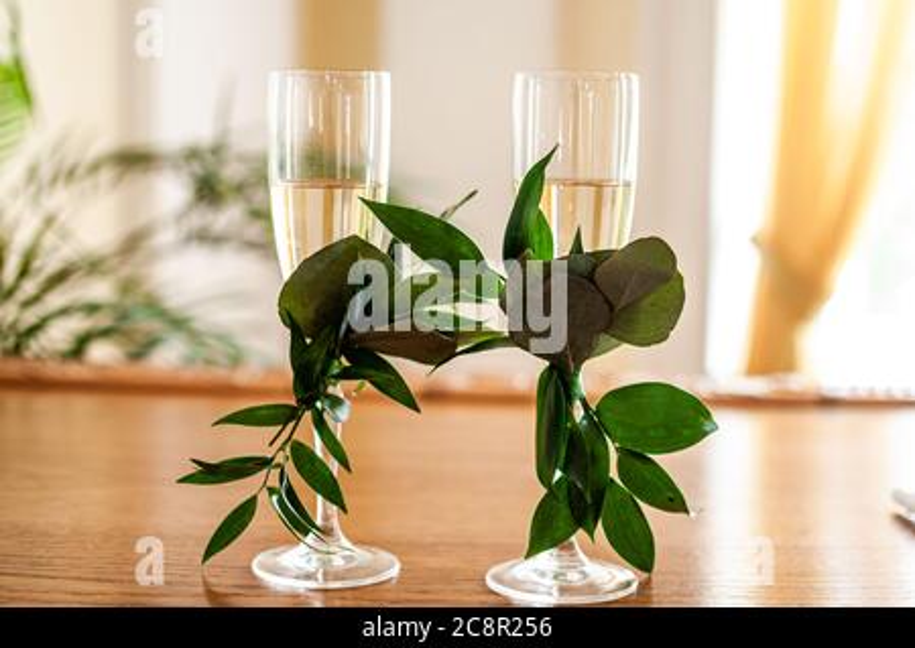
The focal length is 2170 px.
- Tell me the actual length of the glass base at 562,579. Use a full sentence.
- From one end to the other, the glass base at 562,579 is roughly 6.2 centimetres.
- Tell me the actual length of the champagne flute at 600,226. Use a full sentence.
- From one end to the other, the champagne flute at 600,226 is roughly 21.7 centimetres.
- Along the viewing direction, how far away is the glass base at 562,579? Use a full sentence.
- Relative to the camera, the glass base at 562,579 sits at a depth of 89.2 centimetres.
- How far is the glass stem at 322,504 located from the glass base at 562,579? Use a full sentence.
- The actual distance between the glass stem at 322,504 and the glass base at 562,579 is close to 11.3 centimetres.
